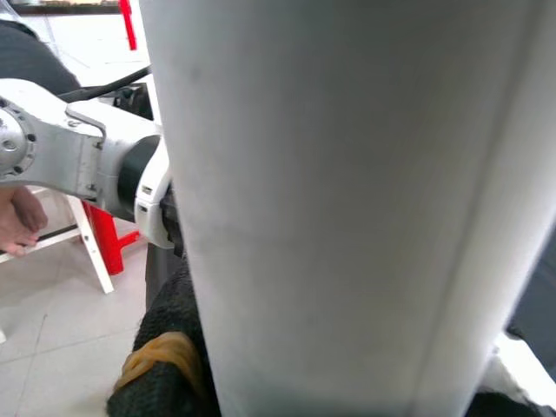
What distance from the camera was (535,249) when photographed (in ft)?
0.181

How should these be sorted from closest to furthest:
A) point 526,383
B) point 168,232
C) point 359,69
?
point 359,69, point 526,383, point 168,232

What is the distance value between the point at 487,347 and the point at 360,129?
0.162ft

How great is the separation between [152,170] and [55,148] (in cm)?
6.1

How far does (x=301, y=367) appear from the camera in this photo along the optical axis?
0.199 ft

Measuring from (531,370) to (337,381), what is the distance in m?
0.039

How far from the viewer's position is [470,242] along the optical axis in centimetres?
4.8

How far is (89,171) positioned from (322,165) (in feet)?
0.668

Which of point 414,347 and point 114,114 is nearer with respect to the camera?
point 414,347

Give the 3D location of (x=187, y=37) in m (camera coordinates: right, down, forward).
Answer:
(-0.012, -0.021, 0.045)

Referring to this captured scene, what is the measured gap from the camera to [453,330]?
5.6cm

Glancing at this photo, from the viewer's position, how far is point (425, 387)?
6.2 centimetres

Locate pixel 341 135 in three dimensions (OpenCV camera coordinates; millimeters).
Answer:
(8, -8, 44)

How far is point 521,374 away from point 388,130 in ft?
0.192

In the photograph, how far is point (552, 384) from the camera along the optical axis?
66 millimetres

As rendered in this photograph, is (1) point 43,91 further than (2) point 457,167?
Yes

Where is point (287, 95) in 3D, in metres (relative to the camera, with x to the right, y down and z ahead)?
(0.001, -0.013, 0.043)

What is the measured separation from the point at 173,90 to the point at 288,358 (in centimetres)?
4.7

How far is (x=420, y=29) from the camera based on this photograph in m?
0.039

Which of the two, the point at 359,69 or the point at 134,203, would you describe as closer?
the point at 359,69

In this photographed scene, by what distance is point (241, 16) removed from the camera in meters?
0.041

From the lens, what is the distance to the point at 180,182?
57 millimetres

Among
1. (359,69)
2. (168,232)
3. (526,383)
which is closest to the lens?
(359,69)
